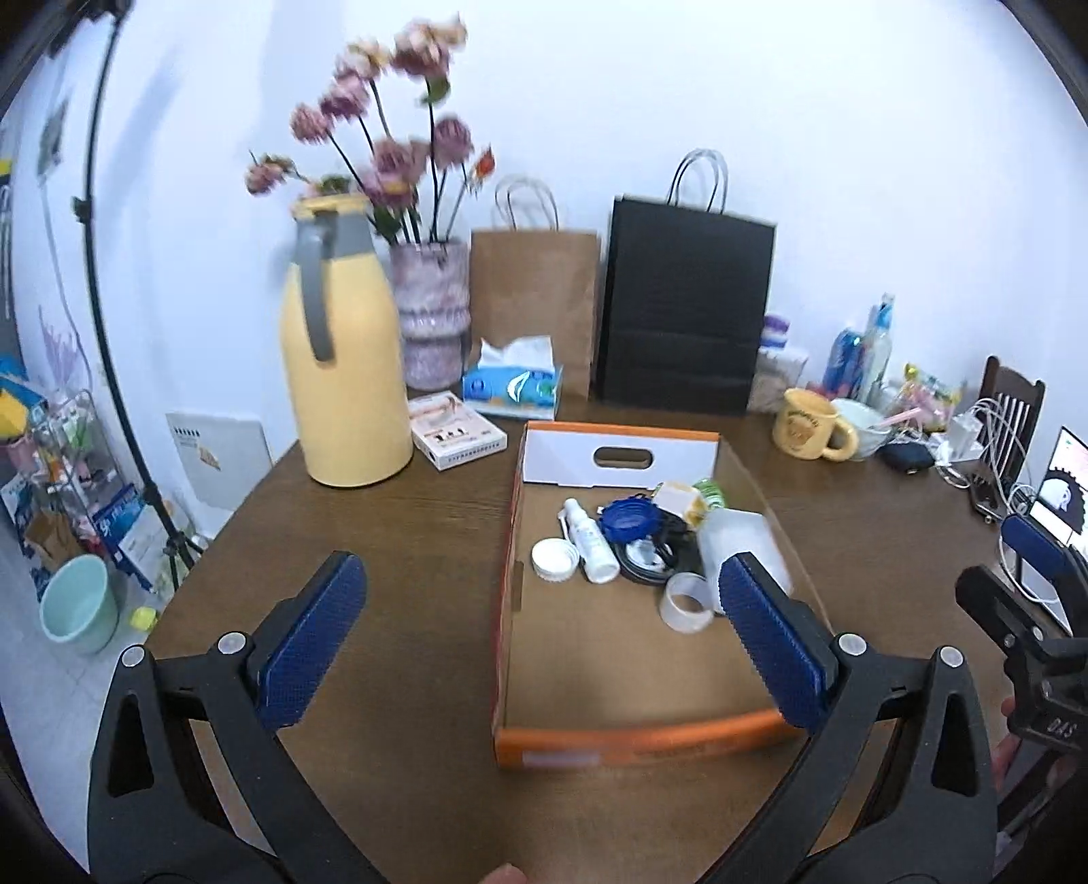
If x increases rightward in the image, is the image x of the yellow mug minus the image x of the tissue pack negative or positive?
positive

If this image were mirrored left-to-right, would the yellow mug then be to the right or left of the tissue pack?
left

